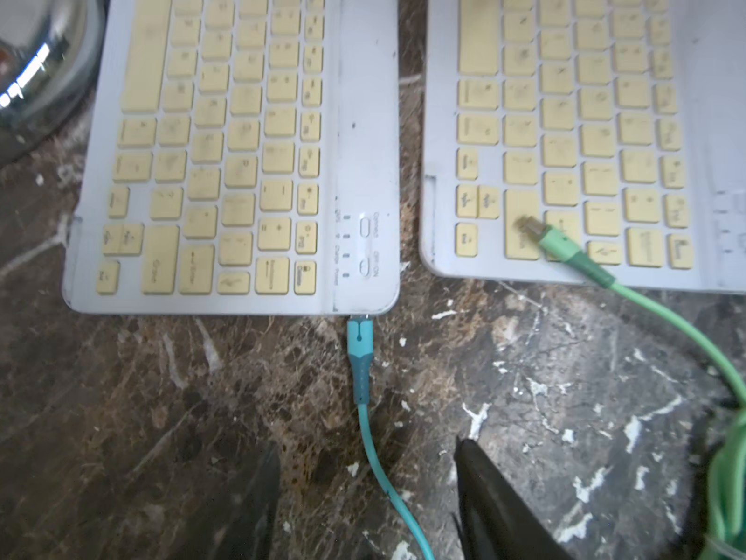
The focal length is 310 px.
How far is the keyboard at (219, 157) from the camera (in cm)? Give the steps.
Physical span: about 14.8 cm
Opposite edges: (87, 157), (398, 157)
Span in the image = 398 - 87 = 311 px
Depth = focal length * physical span / span in the image = 310 * 14.8 / 311 = 14.8 cm
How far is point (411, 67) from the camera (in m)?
0.15
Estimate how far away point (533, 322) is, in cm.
13.3
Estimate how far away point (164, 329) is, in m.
0.14
